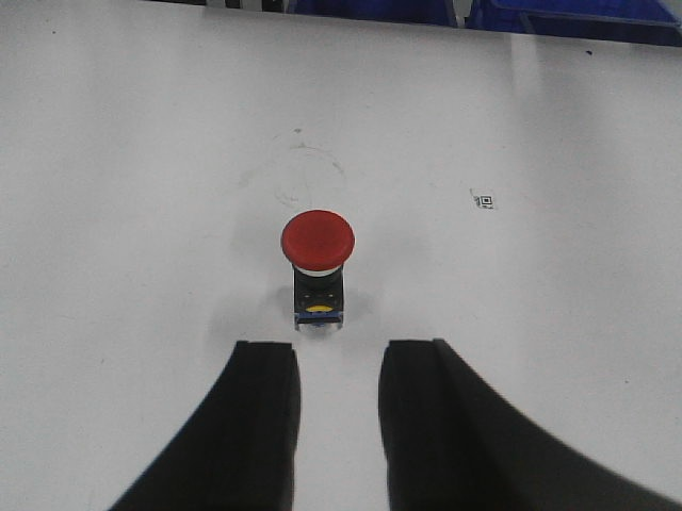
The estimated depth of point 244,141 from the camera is 41.2cm.
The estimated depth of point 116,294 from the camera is 32.9cm.
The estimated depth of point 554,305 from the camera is 34.7cm.
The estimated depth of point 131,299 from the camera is 32.8cm.
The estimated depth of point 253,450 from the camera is 7.6cm.
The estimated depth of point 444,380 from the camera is 9.3cm.
